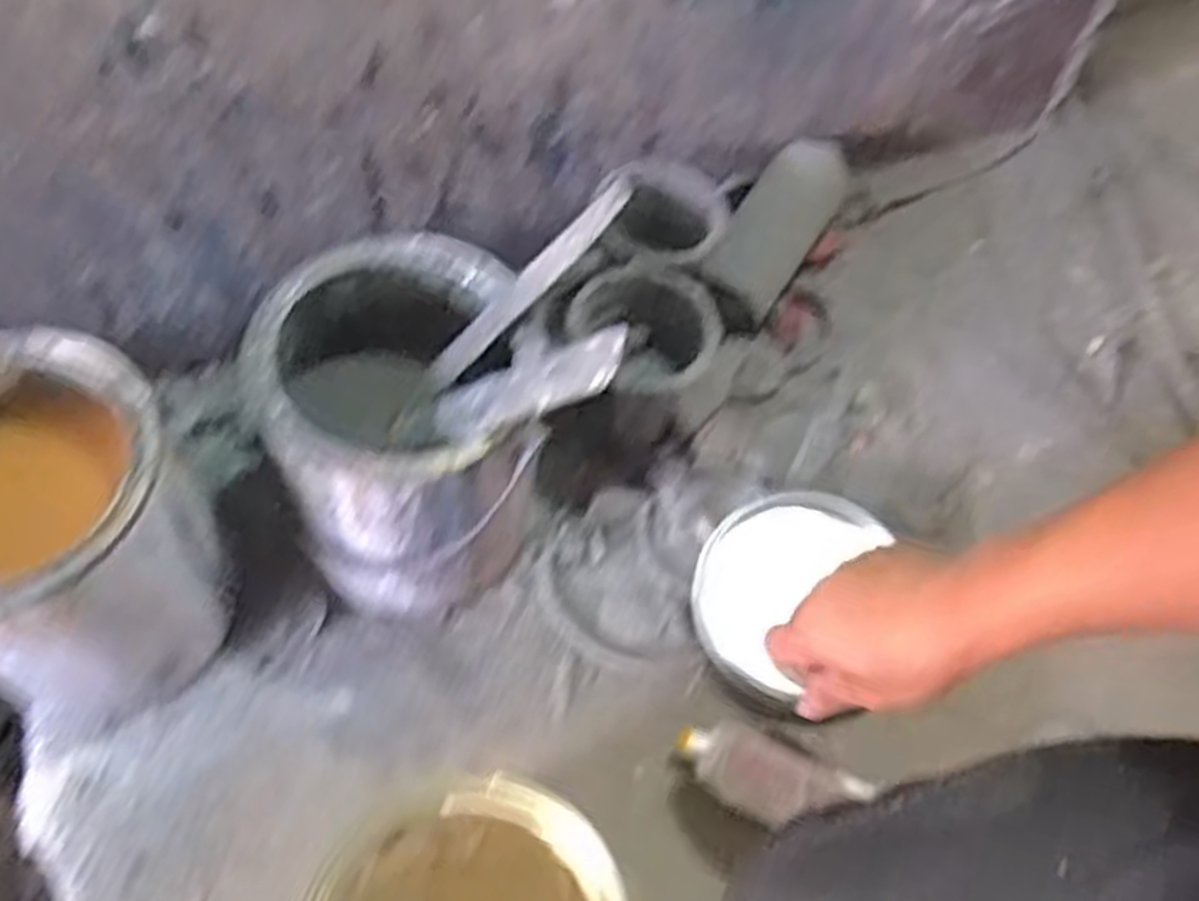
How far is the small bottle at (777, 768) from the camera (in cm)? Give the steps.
Edge pixels: (689, 727), (848, 801)
True size ~ 11.2 cm
Apparent size = sqrt((848 - 689)**2 + (801 - 727)**2) = 175 px
Focal length ~ 1080 px
Distance from the camera = focal length * true size / apparent size = 1080 * 11.2 / 175 = 69.1 cm
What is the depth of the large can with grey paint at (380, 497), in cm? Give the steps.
Edge pixels: (389, 232), (389, 616)
True size ~ 24.1 cm
Apparent size = 616 - 232 = 384 px
Distance from the camera = focal length * true size / apparent size = 1080 * 24.1 / 384 = 67.8 cm
